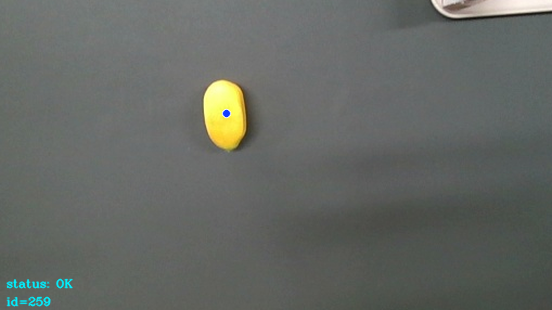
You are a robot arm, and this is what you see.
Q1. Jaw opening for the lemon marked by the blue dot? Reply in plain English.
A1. Somewhere near 2.1 inches.

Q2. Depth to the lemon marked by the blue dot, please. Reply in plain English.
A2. About 19.7 inches.

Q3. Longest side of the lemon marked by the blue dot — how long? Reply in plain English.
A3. I'd guess 3.4 inches.

